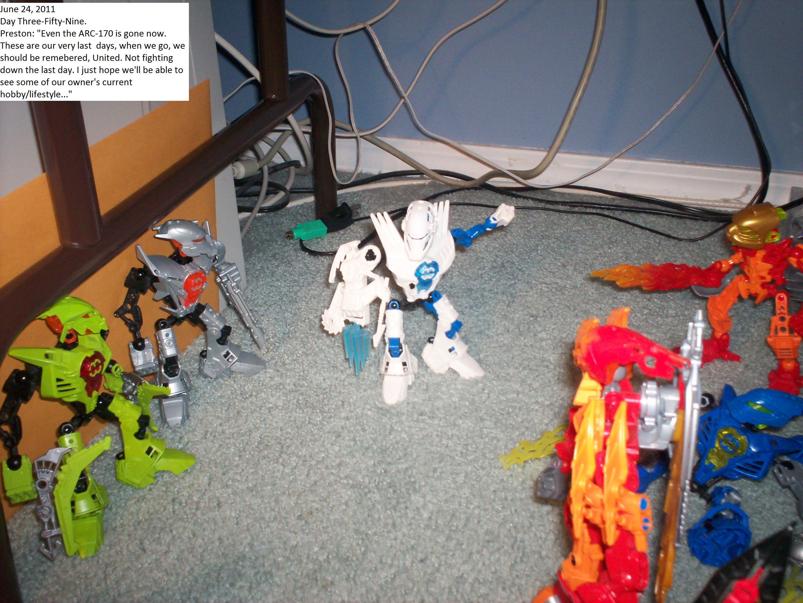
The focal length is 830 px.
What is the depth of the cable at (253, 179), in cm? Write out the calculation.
Endpoints: (236, 188), (300, 165)
Real size ≈ 8.2 cm
Apparent size = √((300 − 236)² + (188 − 165)²) = 68 px
Distance = focal length × real size ÷ apparent size = 830 × 8.2 ÷ 68 = 100.1 cm
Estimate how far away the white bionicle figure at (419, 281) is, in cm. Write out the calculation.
Endpoints: (512, 207), (387, 403)
Real size ≈ 18.7 cm
Apparent size = √((512 − 387)² + (403 − 207)²) = 232 px
Distance = focal length × real size ÷ apparent size = 830 × 18.7 ÷ 232 = 66.9 cm
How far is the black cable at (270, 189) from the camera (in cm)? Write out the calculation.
Endpoints: (236, 196), (290, 198)
Real size ≈ 6.4 cm
Apparent size = √((290 − 236)² + (198 − 196)²) = 54 px
Distance = focal length × real size ÷ apparent size = 830 × 6.4 ÷ 54 = 98.4 cm
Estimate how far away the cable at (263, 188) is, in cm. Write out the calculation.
Endpoints: (257, 143), (243, 238)
Real size ≈ 10.7 cm
Apparent size = √((257 − 243)² + (238 − 143)²) = 96 px
Distance = focal length × real size ÷ apparent size = 830 × 10.7 ÷ 96 = 92.5 cm
